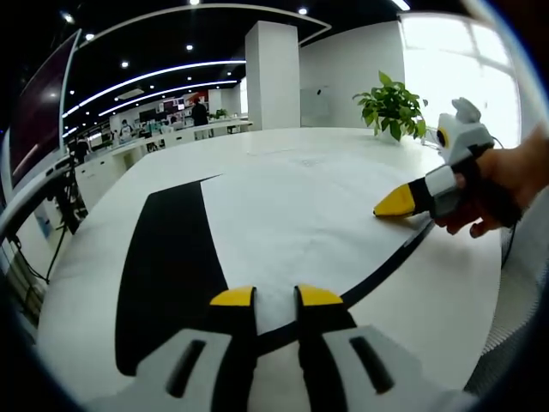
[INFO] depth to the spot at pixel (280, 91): 248.5 centimeters
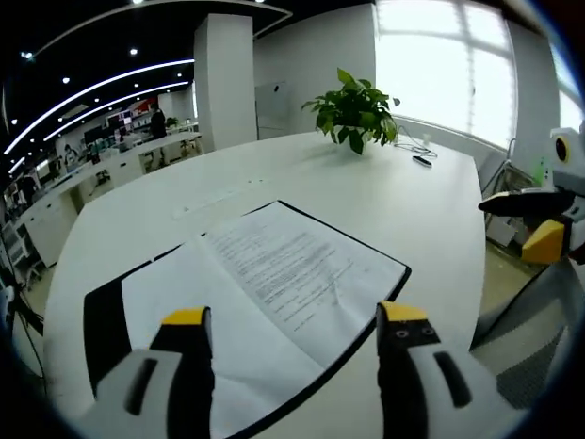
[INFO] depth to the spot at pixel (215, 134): 241.0 centimeters
